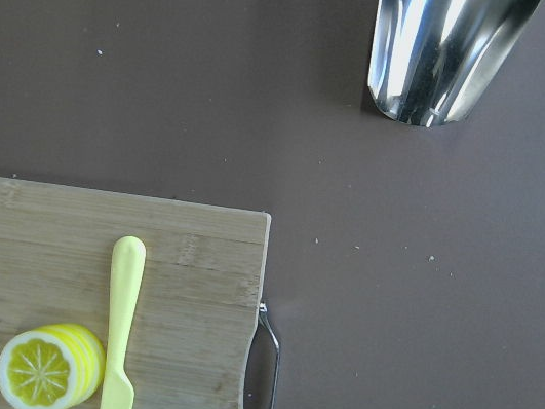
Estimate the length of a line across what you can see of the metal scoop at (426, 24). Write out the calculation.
Physical span ≈ 9.0 cm
Endpoints: (376, 17), (516, 38)
Span in pixels = √((516 - 376)² + (38 - 17)²) = 142 px
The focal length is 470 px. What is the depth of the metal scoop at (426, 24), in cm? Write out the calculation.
Distance from the camera = focal length × physical span / span in pixels = 470 × 9.0 / 142 = 29.8 cm
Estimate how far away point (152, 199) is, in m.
0.329
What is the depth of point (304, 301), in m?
0.337
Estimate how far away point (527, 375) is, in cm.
32.8
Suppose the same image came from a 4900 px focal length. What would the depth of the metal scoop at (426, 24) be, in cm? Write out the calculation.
Distance from the camera = focal length × physical span / span in pixels = 4900 × 9.0 / 142 = 310.6 cm
